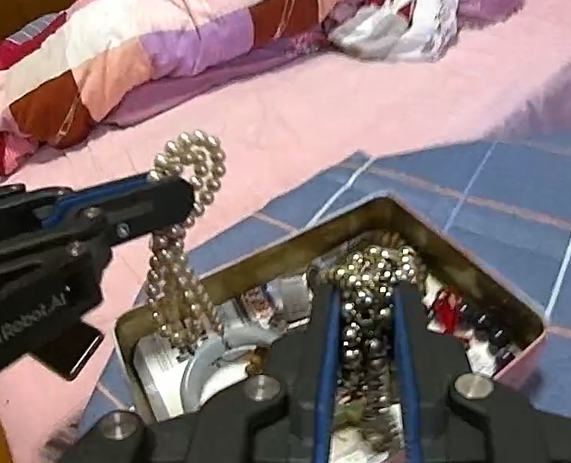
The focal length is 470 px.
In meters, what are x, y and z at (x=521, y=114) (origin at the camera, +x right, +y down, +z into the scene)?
(0.426, -0.209, 0.749)

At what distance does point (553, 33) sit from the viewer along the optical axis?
913 millimetres

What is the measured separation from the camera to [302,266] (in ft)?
1.019

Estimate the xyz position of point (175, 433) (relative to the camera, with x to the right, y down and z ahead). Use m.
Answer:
(-0.021, 0.037, 0.078)

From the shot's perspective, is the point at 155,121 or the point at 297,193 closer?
the point at 297,193

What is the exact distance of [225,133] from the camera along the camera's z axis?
0.788m

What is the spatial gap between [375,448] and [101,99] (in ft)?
2.729

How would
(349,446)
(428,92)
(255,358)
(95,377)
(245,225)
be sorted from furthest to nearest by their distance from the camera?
(428,92) → (95,377) → (245,225) → (255,358) → (349,446)

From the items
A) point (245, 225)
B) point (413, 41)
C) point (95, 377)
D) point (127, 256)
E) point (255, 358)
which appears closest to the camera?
point (255, 358)

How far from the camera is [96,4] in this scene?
0.857 meters

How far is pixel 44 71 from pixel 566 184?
2.997 ft

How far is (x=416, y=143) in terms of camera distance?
671 millimetres

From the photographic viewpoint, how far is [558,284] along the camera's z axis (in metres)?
0.266

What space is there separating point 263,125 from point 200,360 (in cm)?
58.2

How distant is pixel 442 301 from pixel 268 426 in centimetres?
21.0

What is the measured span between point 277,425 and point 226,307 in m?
0.220

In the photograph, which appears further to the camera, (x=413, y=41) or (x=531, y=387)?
(x=413, y=41)

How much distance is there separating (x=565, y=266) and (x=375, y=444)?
0.174 metres

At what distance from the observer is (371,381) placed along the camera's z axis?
0.401ft

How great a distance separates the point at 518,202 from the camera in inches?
12.62

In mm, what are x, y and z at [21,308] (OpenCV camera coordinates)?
(-66, 20, 101)

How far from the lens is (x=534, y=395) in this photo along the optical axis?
8.69 inches

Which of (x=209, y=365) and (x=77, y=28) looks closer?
(x=209, y=365)
